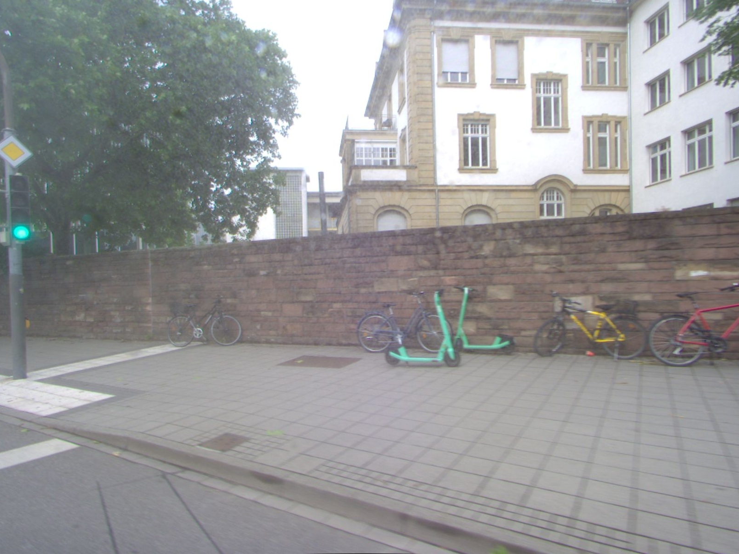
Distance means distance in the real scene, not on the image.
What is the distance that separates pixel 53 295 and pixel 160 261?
443 centimetres

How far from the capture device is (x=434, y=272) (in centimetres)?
865

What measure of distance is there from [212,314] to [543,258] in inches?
279

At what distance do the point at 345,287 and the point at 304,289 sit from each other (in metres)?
0.98

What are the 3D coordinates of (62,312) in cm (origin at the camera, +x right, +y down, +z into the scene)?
(-892, 99, 1298)

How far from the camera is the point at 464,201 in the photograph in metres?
23.9

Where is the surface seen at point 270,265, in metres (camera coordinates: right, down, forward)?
(-2.21, -0.25, 10.10)

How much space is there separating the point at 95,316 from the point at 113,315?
77cm

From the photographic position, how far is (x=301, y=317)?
979 cm

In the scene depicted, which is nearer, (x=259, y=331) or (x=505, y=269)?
(x=505, y=269)

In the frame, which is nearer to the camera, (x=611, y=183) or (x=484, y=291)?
(x=484, y=291)

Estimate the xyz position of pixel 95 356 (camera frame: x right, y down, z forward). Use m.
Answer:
(-5.85, 1.63, 9.55)

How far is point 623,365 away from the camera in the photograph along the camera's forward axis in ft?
22.5

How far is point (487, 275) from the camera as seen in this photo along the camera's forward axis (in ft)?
27.1

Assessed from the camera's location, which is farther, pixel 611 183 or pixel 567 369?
pixel 611 183

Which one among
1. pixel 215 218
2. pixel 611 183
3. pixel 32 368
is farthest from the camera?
pixel 611 183

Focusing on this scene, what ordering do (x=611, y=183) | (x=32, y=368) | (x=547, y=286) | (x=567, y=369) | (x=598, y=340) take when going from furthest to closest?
(x=611, y=183) → (x=32, y=368) → (x=547, y=286) → (x=598, y=340) → (x=567, y=369)

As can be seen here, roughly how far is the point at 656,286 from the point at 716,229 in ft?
3.79

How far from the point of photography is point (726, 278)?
6970mm

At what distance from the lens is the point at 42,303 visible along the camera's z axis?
13.4 meters

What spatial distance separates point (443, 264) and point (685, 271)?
12.5 ft

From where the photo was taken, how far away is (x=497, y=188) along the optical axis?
24.0 metres

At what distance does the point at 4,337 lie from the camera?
13.3 meters
